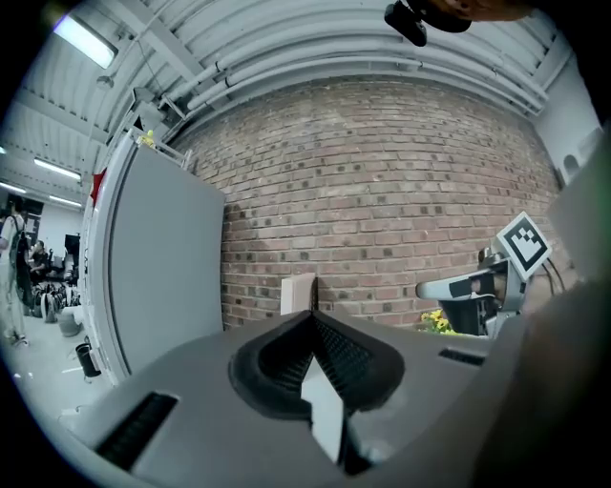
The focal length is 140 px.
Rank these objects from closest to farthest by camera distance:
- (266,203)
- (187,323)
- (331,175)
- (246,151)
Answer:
(187,323), (331,175), (266,203), (246,151)

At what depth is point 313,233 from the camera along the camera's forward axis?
2.114 feet

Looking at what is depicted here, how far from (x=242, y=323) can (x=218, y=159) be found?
1.098 metres

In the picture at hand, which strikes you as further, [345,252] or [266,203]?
[266,203]

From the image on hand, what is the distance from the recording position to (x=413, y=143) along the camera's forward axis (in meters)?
0.574

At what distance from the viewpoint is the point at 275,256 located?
2.210ft

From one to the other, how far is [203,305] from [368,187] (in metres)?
0.924

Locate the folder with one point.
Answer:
[297,294]

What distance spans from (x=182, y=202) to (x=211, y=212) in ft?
0.523

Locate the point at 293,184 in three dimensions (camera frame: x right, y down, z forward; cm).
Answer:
(-7.1, -29.0, 69.6)

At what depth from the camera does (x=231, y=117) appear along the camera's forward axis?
92.1 centimetres

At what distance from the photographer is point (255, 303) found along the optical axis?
26.44 inches

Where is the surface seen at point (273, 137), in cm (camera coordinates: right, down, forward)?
(-21.2, -64.8, 76.9)

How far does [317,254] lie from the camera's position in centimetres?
63.1

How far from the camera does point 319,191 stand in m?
0.661

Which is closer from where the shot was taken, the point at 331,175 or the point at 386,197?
the point at 386,197

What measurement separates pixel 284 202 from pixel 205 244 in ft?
1.400

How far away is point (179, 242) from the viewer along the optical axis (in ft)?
1.481
